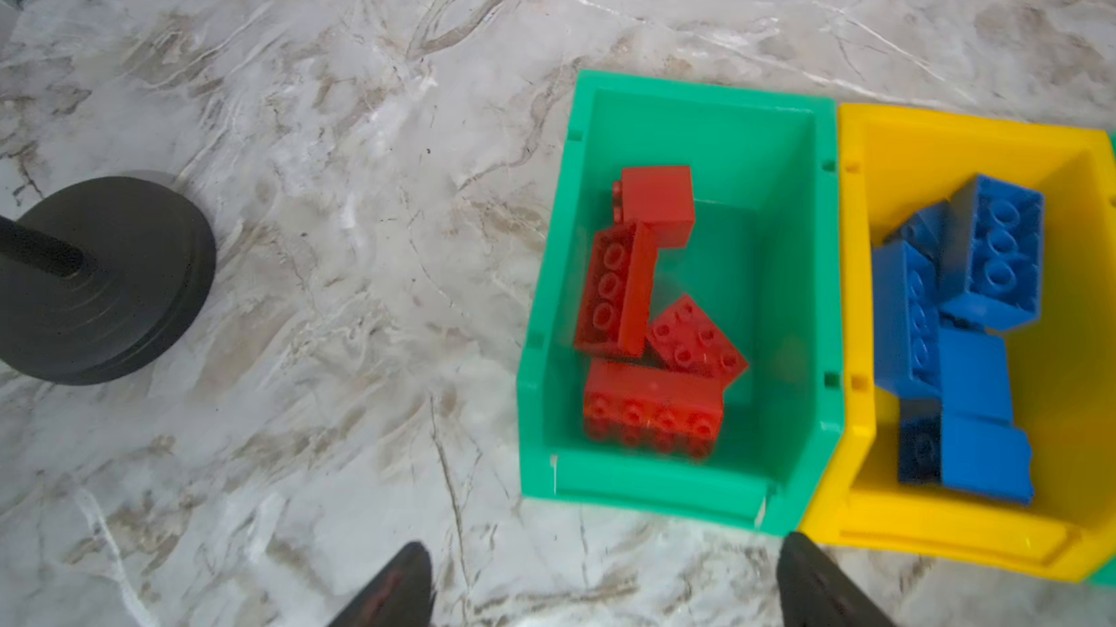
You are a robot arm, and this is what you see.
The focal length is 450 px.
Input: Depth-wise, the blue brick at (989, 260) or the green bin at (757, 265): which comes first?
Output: the blue brick
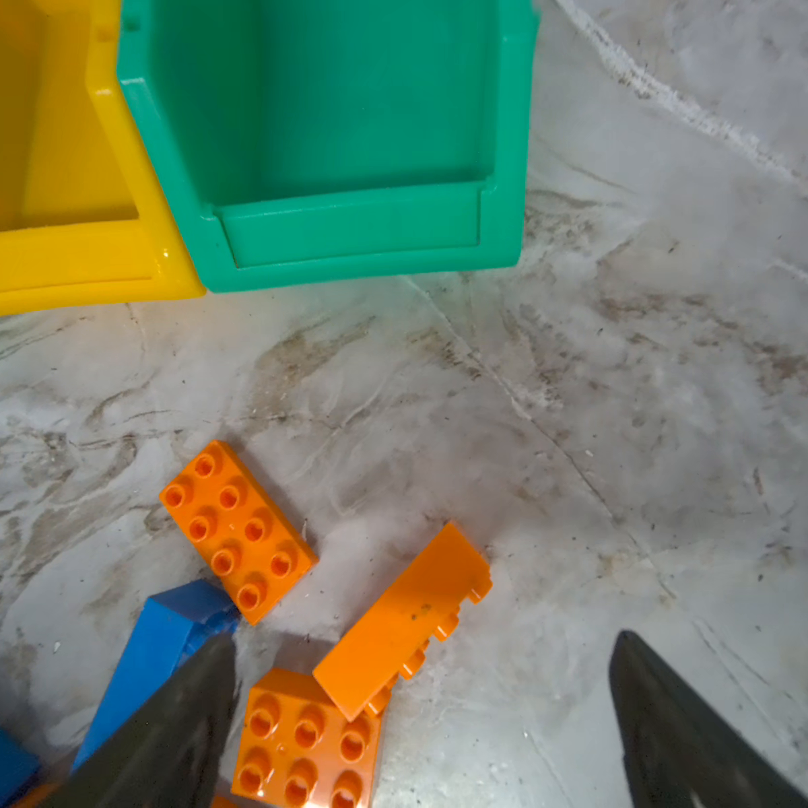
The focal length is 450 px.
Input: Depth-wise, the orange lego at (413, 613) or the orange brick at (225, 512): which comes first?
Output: the orange lego
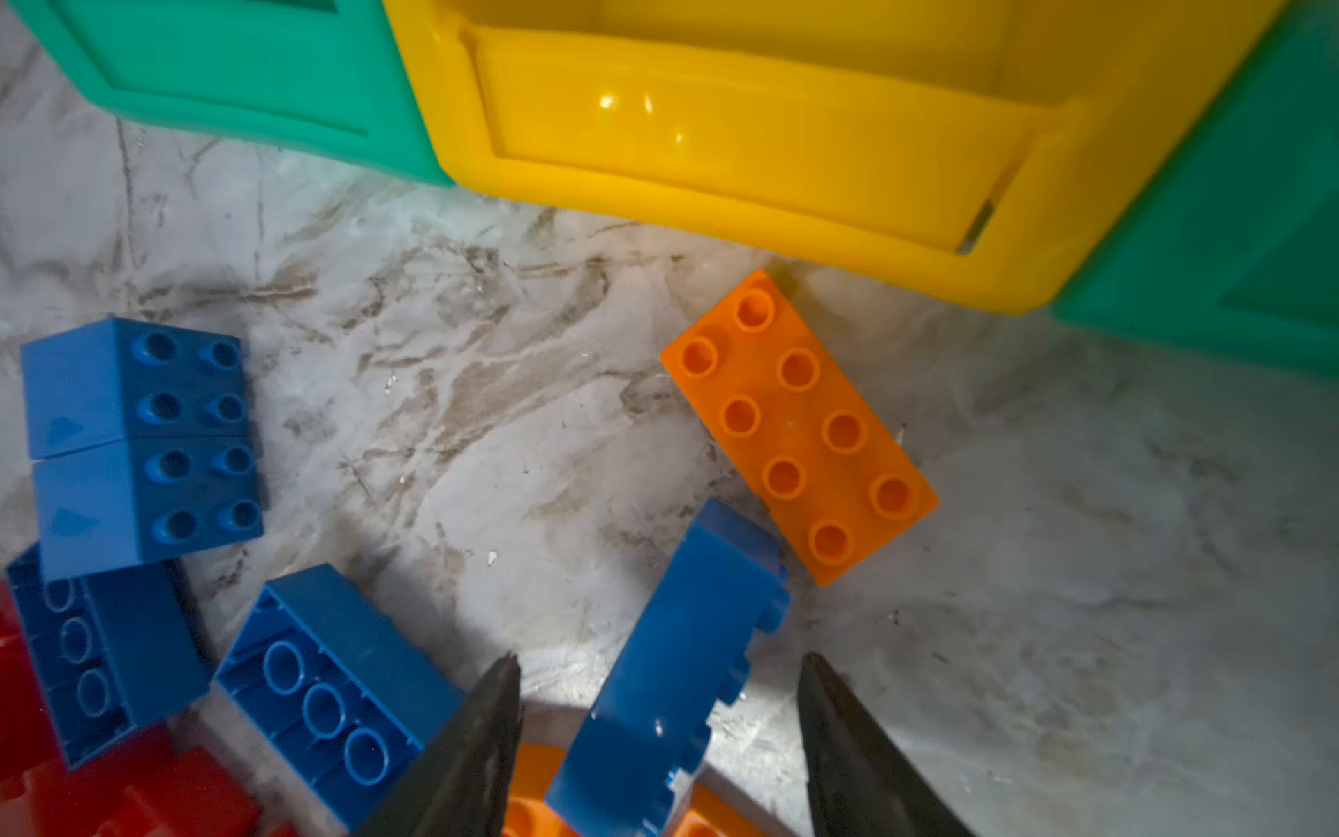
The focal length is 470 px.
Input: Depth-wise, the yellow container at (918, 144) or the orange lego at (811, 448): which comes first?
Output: the yellow container
